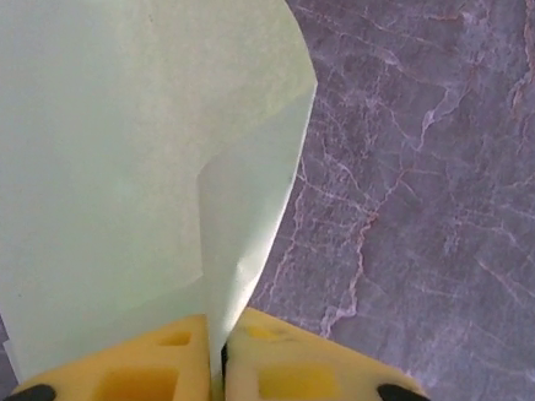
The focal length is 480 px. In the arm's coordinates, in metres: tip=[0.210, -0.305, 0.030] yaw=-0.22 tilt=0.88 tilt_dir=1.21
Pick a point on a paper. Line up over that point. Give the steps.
Paper: at (117, 86)
Where the gripper would land: (207, 339)
Error right in the picture ~ -0.024 m
Error up in the picture ~ 0.062 m
Picture right, in the arm's axes = (cos(yaw), sin(yaw)) = (cos(-0.22), sin(-0.22)) = (0.976, -0.218)
Picture up, in the arm's axes = (-sin(yaw), cos(yaw)) = (0.218, 0.976)
Move = error right * picture right + error up * picture up = -0.024 * (0.976, -0.218) + 0.062 * (0.218, 0.976) = (-0.010, 0.066) m
Target = tip + move = (0.210, -0.305) + (-0.010, 0.066) = (0.200, -0.239) m
Length of the move = sqrt((-0.010)**2 + 0.066**2) = 0.067 m
Already lined up (within 0.02 m)? 0.067 >= 0.02, so no
